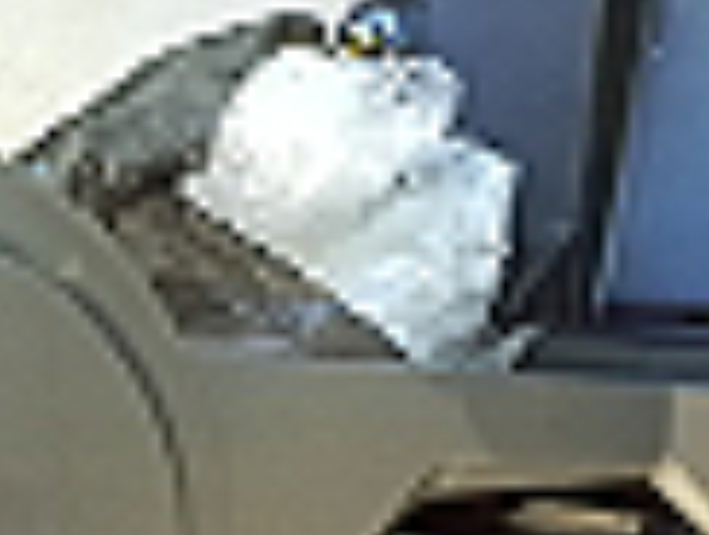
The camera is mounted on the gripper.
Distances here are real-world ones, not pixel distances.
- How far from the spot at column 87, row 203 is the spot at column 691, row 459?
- 25.0 centimetres
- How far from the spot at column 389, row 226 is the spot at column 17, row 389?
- 27.4 centimetres
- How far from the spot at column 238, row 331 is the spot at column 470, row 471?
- 18.4 centimetres
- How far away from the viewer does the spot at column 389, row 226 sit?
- 43.5 centimetres
